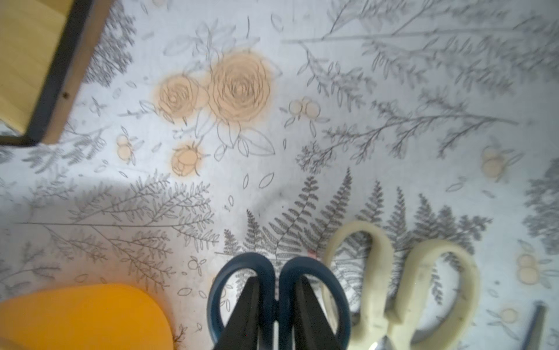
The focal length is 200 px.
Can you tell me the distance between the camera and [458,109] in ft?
0.36

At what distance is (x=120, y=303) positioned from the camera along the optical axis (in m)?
0.11

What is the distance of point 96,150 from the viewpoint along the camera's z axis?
0.446ft

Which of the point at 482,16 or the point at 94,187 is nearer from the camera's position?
the point at 482,16

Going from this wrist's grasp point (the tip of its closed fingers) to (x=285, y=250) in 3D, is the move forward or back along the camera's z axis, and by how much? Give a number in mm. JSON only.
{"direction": "forward", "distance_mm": 29}

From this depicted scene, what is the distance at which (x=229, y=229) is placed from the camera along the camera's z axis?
127 millimetres

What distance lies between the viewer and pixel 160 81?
129 mm

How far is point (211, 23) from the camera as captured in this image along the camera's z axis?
0.12 meters

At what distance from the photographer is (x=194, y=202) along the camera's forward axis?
129 mm

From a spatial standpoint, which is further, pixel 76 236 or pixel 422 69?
pixel 76 236

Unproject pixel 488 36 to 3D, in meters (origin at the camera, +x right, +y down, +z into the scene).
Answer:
(0.116, -0.071, 0.107)

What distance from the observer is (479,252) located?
11.1 centimetres

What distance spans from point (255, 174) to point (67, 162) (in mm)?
136

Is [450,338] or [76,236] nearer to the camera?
[450,338]

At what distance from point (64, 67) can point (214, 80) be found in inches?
3.68

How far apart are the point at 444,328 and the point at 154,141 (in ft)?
0.69

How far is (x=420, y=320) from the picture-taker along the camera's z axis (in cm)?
11.7

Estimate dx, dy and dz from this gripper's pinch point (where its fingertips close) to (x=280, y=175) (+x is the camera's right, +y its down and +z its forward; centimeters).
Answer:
(0.2, -5.0, 2.7)

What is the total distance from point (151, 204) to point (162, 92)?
7.0 centimetres

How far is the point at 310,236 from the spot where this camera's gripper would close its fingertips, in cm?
3.7

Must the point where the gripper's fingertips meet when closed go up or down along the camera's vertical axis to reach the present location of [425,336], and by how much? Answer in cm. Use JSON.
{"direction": "down", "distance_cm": 4.0}

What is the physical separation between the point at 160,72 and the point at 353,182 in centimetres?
14.0

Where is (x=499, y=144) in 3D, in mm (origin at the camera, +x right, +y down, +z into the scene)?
(123, -15, 108)

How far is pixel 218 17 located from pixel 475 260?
205 millimetres

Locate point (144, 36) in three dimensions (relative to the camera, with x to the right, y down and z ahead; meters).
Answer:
(-0.087, -0.085, 0.129)
